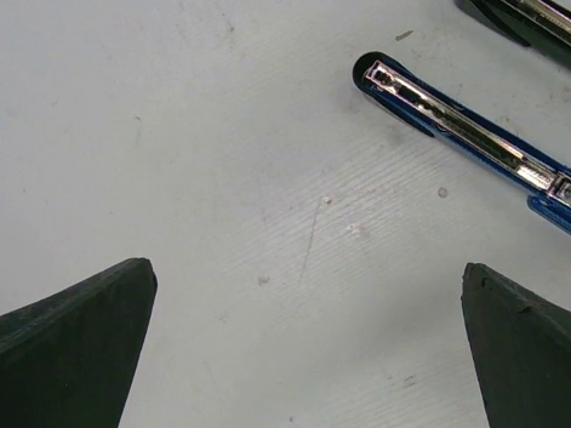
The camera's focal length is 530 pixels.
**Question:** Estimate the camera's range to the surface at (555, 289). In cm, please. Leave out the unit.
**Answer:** 32.1

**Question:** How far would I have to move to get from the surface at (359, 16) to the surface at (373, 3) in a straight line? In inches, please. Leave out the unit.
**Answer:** 0.5

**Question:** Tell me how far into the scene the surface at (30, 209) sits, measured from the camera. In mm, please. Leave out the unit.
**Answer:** 427

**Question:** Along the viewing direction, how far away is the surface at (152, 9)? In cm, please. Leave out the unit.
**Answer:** 40.3

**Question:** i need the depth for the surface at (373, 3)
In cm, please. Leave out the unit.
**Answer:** 35.7

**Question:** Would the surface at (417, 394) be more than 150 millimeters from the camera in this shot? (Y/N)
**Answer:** Y

